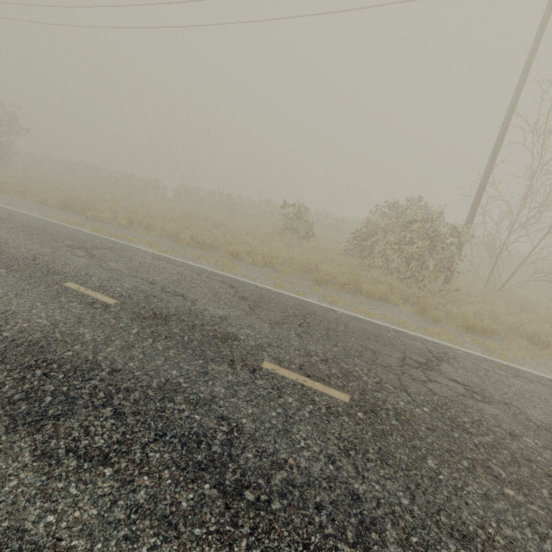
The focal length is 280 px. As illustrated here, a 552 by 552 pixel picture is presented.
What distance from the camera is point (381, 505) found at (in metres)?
2.91

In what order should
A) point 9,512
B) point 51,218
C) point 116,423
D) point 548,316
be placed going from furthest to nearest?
point 51,218
point 548,316
point 116,423
point 9,512

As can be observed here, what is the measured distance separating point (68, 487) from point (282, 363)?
10.2 ft

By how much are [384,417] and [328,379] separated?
993 millimetres

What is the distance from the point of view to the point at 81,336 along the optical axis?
15.2ft

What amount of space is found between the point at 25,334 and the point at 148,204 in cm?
1543

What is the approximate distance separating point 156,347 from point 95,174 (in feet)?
92.9

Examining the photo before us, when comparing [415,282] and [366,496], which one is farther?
[415,282]

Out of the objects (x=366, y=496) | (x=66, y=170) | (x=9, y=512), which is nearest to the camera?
(x=9, y=512)

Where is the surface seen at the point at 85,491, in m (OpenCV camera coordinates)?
(-1.81, 2.05, 2.63)

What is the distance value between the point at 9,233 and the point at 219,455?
404 inches

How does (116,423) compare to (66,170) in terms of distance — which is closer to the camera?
(116,423)

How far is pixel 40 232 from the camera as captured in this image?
9.51m

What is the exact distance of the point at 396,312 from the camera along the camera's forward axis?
879 centimetres

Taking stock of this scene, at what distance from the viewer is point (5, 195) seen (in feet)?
50.0

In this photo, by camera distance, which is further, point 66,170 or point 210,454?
point 66,170

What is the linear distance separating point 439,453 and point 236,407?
2752mm

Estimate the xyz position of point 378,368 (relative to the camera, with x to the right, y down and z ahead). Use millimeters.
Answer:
(1938, 1758, 5234)

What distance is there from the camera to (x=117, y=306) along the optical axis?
5.71m

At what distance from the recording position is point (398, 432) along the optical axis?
3852 millimetres

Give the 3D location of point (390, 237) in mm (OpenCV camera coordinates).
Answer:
(5069, -1702, 12242)
